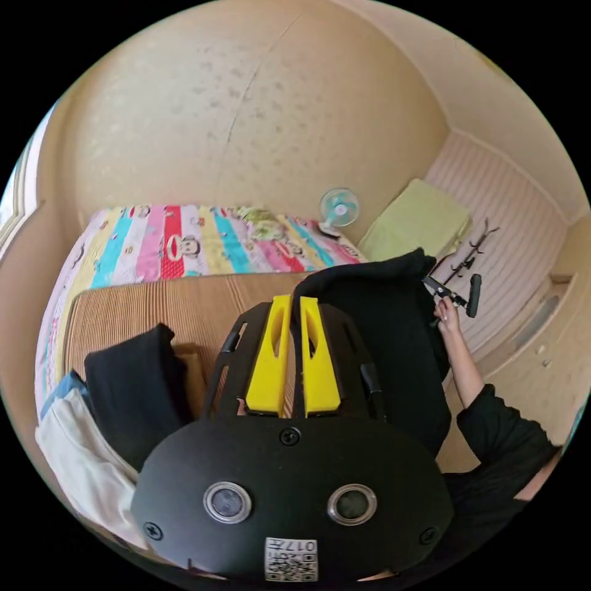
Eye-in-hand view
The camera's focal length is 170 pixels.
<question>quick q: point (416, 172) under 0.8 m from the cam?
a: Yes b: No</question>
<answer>b: No</answer>
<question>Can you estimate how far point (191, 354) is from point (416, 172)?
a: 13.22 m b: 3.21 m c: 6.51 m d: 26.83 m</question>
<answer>b: 3.21 m</answer>
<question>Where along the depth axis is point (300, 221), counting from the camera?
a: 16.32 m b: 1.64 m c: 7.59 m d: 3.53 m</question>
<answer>b: 1.64 m</answer>
